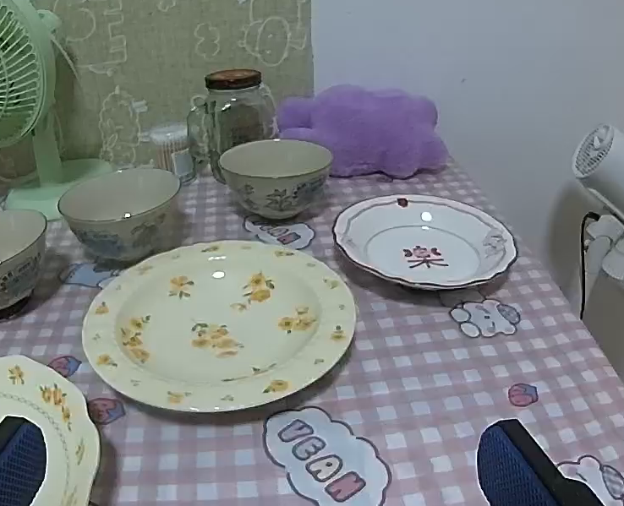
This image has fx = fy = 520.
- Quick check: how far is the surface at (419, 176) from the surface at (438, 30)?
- Straight line: 22.1 cm.
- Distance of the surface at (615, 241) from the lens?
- I'd say 69.6 cm.
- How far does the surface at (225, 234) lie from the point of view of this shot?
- Depth: 55.2 cm.
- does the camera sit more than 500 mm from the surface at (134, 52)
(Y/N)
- Y.
